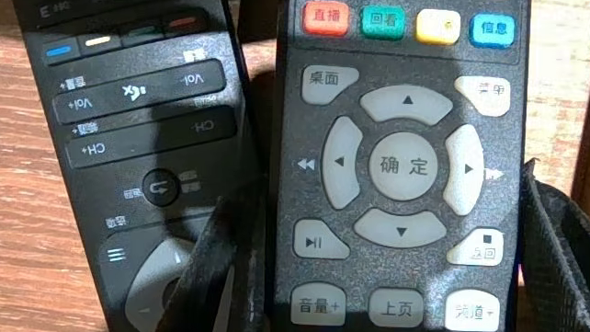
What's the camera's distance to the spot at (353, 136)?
89 millimeters
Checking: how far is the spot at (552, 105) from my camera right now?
153 millimeters
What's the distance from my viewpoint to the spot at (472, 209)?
88 millimeters
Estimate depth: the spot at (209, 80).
135 millimeters
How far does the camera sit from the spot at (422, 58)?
89 millimeters
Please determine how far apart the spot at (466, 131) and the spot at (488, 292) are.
25 millimeters
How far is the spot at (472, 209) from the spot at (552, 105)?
80 millimeters
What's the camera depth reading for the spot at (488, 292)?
88 millimeters
